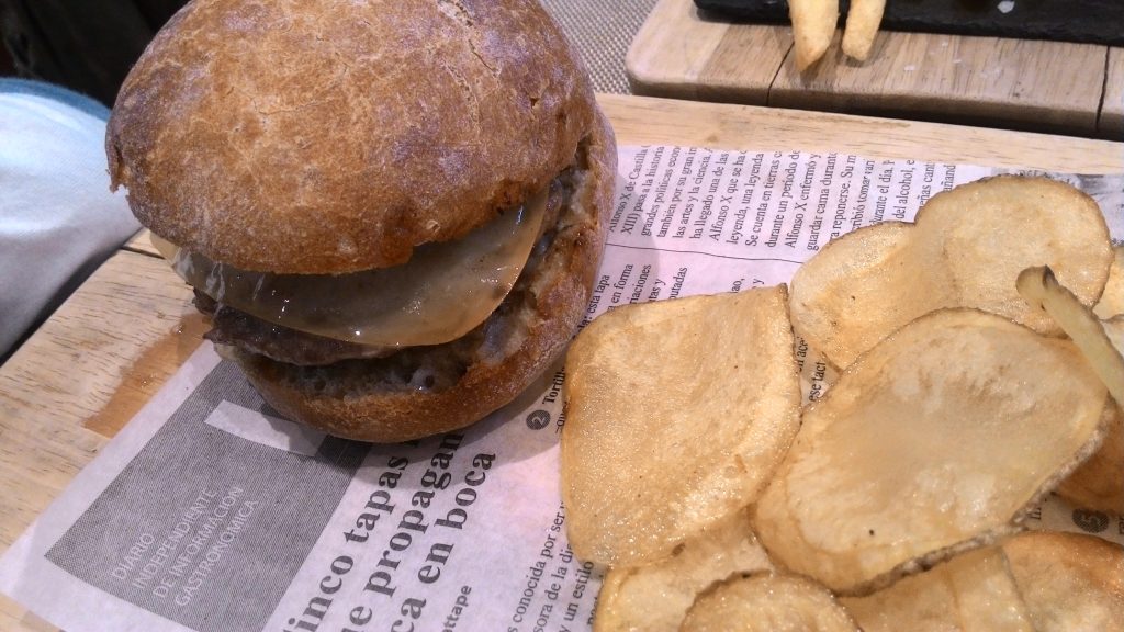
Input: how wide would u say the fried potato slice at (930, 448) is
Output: 42 millimeters.
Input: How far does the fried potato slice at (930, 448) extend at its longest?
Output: 70 millimeters.
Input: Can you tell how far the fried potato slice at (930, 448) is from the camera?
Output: 211 millimeters.
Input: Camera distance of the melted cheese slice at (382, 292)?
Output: 246 millimeters.
